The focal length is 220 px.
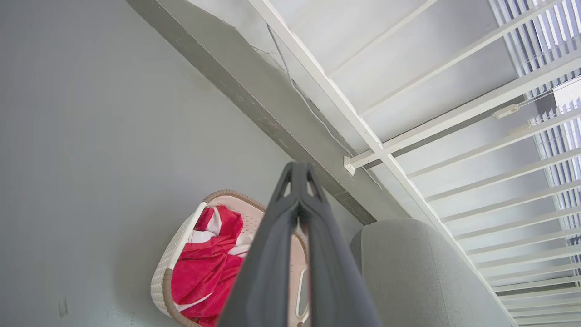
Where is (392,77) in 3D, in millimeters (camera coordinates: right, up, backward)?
(434, 335, -930)

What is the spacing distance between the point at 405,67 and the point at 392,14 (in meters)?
0.224

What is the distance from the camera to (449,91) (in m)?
0.921

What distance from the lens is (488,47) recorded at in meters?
0.775

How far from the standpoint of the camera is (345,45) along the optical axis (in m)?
0.889

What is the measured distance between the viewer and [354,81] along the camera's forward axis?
97.4 centimetres

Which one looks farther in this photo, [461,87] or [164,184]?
[461,87]

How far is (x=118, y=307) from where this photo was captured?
0.339m

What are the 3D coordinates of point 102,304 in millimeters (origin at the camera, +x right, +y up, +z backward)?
(-285, -226, -327)

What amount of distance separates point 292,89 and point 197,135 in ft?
1.640

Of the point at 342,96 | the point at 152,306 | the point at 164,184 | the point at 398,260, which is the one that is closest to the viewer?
the point at 152,306

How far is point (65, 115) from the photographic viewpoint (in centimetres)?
39.2

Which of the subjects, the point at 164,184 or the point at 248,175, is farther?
the point at 248,175

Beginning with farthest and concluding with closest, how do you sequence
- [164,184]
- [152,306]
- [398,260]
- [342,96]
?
[342,96] → [398,260] → [164,184] → [152,306]

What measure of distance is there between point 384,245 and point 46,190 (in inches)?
31.10

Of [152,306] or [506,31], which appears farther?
[506,31]

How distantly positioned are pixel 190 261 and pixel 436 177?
1054 millimetres

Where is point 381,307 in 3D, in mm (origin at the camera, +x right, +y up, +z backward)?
(240, -390, -570)

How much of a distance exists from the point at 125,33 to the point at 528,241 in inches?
75.43

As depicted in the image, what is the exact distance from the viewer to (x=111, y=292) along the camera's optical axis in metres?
0.341

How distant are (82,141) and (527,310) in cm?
245.5

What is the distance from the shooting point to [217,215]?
43.0 centimetres

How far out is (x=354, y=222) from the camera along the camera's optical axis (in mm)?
978
